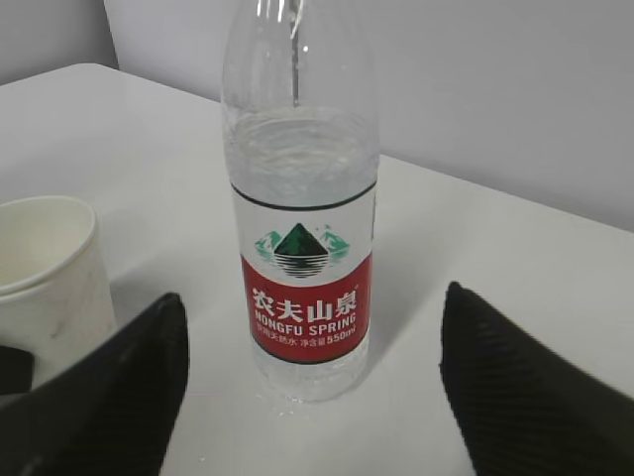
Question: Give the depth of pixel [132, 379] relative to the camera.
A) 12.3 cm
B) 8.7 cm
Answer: B

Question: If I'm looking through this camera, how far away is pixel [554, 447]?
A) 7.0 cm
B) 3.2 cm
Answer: A

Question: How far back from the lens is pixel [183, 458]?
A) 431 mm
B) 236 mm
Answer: B

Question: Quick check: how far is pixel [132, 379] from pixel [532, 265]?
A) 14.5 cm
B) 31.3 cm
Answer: B

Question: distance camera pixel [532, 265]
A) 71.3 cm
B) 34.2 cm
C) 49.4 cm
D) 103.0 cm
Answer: B

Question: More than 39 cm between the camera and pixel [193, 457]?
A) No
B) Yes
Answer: A

